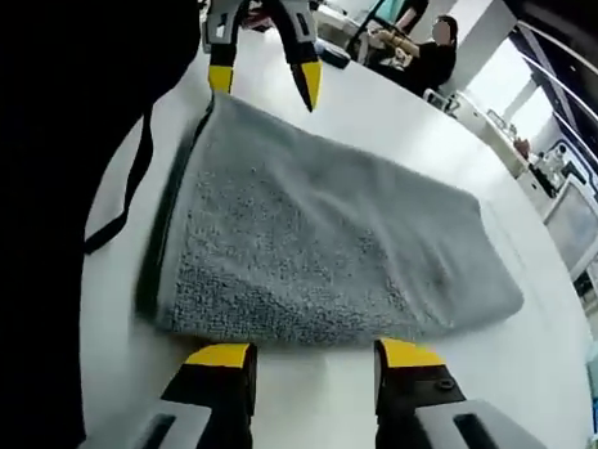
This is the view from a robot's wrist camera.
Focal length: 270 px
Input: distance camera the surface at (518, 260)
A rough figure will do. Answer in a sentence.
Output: The surface at (518, 260) sits 35 centimetres from the camera.
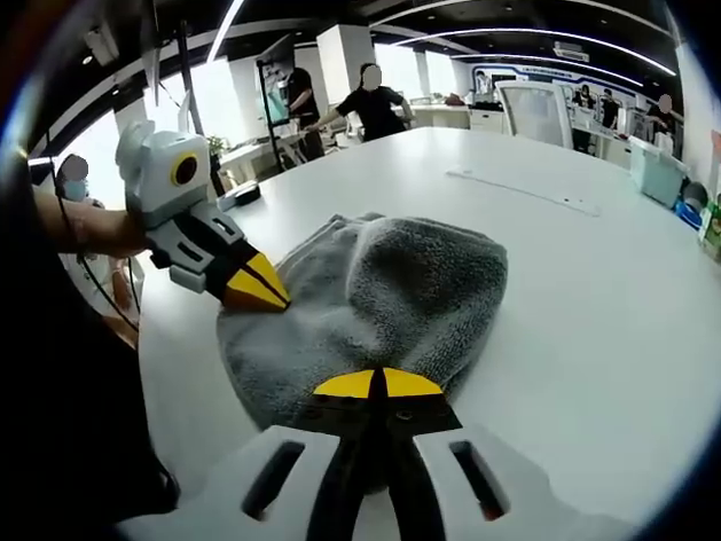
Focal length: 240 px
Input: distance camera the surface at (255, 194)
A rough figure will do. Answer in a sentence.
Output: The surface at (255, 194) sits 49 centimetres from the camera.
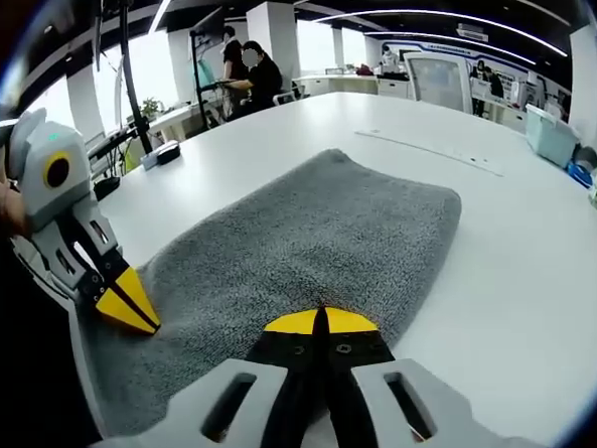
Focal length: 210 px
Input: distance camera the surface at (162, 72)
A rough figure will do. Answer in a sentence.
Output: The surface at (162, 72) sits 264 centimetres from the camera.
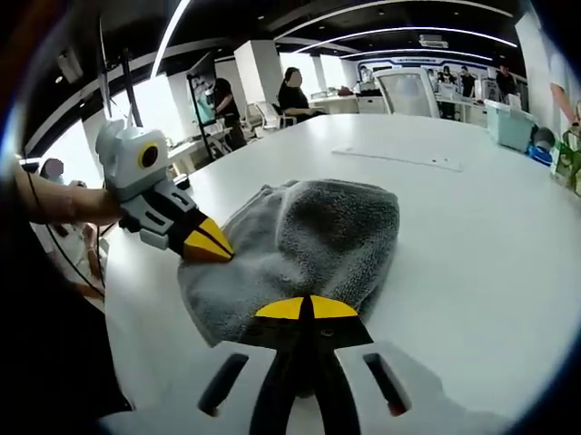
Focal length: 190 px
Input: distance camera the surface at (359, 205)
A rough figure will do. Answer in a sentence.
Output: The surface at (359, 205) sits 13 centimetres from the camera.
